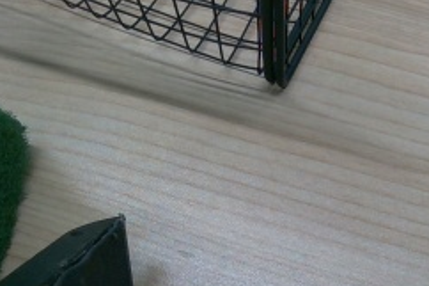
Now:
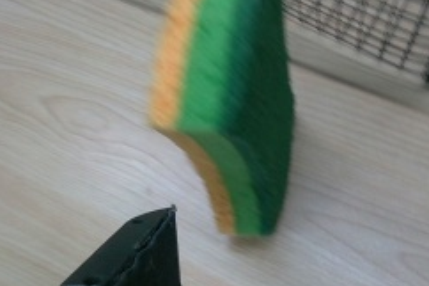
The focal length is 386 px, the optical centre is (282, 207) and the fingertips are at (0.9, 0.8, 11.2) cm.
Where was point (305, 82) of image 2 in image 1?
[72, 97]
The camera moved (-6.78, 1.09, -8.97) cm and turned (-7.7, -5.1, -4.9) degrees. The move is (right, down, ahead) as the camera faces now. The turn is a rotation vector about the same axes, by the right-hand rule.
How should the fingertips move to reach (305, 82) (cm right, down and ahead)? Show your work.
Same point in image 1: (72, 97)
Lens distortion: small
Without the rotation = (72, 97) rotated by (7.7, 5.1, 4.9) degrees = (118, 28)
Disparity in x = 118 - 305 = -187 px
Pixels from centre = 118 - 282 = -164 px
Depth = (focal length × move right - pixels from centre × move ahead) / disparity = (386 × (-6.78) - (-164) × (-8.97)) / (-187) = (-2617.08 - 1471.08) / (-187) = -4088.16 / (-187) = 21.9 cm
Right of the camera = (x - centre x) × depth / focal length = (305 - 282) × 21.9 / 386 = 1.3 cm
Down from the camera = (y - centre y) × depth / focal length = (82 - 207) × 21.9 / 386 = -7.1 cm
Offset = (right, down, depth) - fingertips = (1.3, -7.1, 21.9) - (0.9, 0.8, 11.2) = (0.4, -7.9, 10.7) cm
Is that point where the fingertips would close? no
